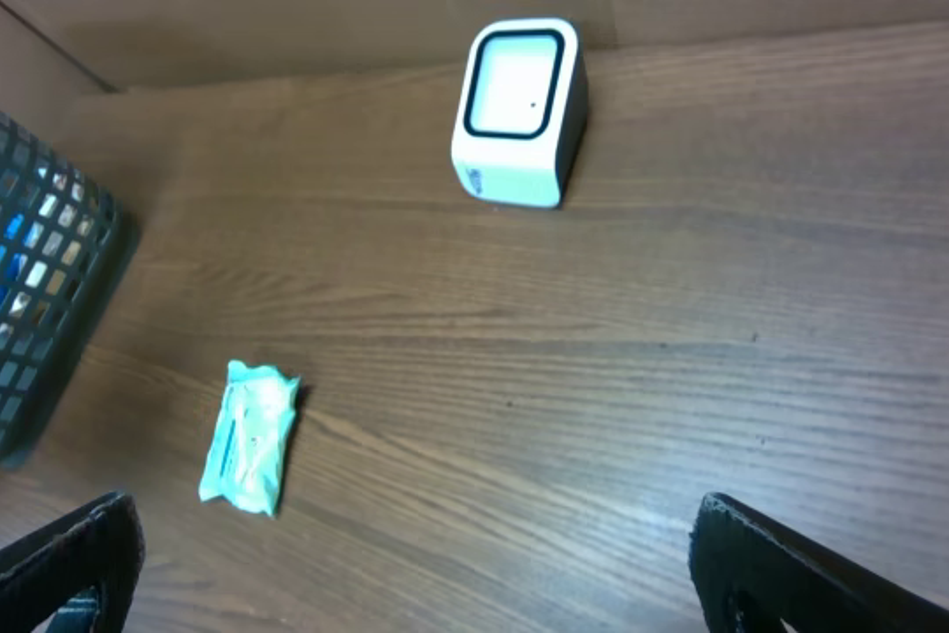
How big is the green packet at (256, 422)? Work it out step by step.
True size: about 12.2 cm
Edges: (236, 504), (270, 366)
Size in the image = sqrt((270 - 236)^2 + (504 - 366)^2) = 142 px
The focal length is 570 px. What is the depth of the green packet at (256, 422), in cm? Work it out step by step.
Depth = focal length * true size / size in the image = 570 * 12.2 / 142 = 49.0 cm
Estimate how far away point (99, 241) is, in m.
0.659
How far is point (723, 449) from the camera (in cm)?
35.8
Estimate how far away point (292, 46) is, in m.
0.658
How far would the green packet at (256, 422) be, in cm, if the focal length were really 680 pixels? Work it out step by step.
Depth = focal length * true size / size in the image = 680 * 12.2 / 142 = 58.4 cm
